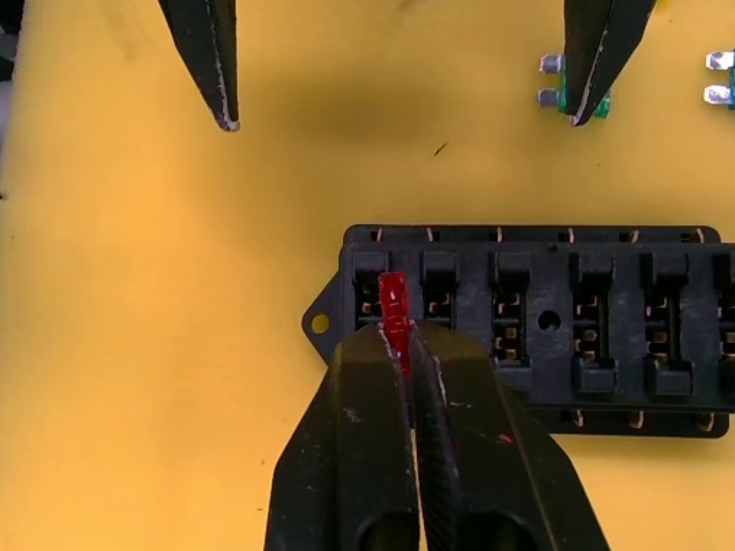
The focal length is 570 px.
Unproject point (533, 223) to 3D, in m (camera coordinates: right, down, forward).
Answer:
(0.044, -0.014, 0.155)

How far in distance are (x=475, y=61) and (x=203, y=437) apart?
12.8cm

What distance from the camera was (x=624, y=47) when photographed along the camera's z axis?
0.11 meters

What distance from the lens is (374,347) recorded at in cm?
8.3

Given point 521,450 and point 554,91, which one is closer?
point 521,450

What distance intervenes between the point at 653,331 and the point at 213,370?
0.355 ft

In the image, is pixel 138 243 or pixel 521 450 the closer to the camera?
pixel 521 450

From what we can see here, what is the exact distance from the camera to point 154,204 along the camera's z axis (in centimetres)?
15.8

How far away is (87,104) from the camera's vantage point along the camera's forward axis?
164mm

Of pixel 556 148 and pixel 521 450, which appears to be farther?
pixel 556 148

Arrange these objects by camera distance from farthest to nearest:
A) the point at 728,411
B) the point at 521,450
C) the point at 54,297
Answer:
the point at 54,297, the point at 728,411, the point at 521,450

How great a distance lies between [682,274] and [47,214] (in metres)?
0.17

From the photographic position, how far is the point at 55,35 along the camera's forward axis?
16.8 cm

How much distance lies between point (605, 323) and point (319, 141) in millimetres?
88

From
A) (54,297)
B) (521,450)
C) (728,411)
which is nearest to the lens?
(521,450)

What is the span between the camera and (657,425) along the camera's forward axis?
5.28 inches

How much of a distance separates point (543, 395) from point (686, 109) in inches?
3.74

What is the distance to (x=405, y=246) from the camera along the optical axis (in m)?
0.13

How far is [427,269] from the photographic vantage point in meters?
0.13

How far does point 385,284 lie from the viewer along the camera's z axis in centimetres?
11.2

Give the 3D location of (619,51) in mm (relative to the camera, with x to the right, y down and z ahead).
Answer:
(47, -42, 108)

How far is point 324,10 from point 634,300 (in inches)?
4.57

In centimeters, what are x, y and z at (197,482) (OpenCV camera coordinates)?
(-4.6, 5.5, 14.7)
